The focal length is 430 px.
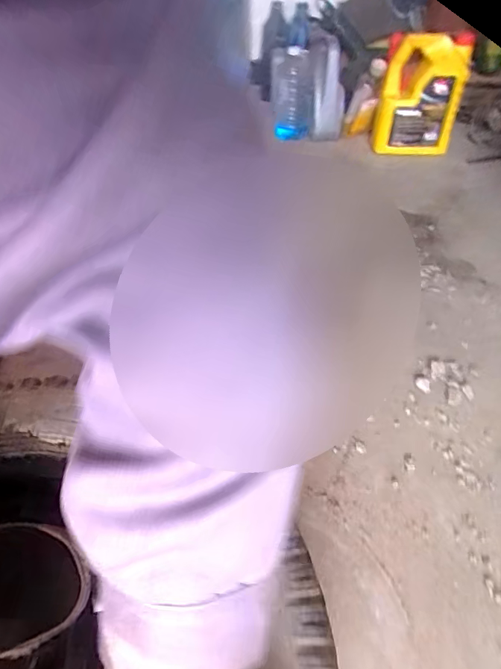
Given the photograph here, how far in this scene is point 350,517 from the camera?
510 millimetres

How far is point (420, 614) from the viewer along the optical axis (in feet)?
1.434

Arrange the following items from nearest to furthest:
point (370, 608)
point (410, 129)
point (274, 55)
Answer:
1. point (370, 608)
2. point (410, 129)
3. point (274, 55)

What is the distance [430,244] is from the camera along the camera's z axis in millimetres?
936

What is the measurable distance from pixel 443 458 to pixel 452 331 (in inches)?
10.48

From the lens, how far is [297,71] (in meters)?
1.360

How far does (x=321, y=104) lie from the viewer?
1.433m

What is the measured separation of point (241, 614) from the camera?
0.580 feet

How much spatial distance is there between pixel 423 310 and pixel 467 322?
0.259ft

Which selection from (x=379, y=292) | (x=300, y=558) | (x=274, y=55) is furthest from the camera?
(x=274, y=55)

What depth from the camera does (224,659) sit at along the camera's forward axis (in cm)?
17.9

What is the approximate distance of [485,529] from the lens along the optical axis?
0.499 m

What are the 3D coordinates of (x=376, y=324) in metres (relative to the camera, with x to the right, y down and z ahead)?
(0.216, -0.017, 0.734)

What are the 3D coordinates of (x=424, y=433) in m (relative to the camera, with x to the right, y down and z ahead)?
(0.242, 0.137, 0.593)

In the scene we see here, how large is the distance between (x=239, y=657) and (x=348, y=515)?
1.171ft

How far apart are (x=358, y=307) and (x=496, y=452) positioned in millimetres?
316

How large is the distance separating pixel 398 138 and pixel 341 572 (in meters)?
1.279

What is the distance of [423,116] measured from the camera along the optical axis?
1.256 m

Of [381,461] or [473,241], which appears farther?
[473,241]

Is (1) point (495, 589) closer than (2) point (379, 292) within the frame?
Yes

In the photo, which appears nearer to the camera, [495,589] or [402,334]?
[495,589]

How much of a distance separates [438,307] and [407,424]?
0.948 feet

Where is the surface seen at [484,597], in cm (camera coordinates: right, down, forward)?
(24.6, 27.5, 44.7)
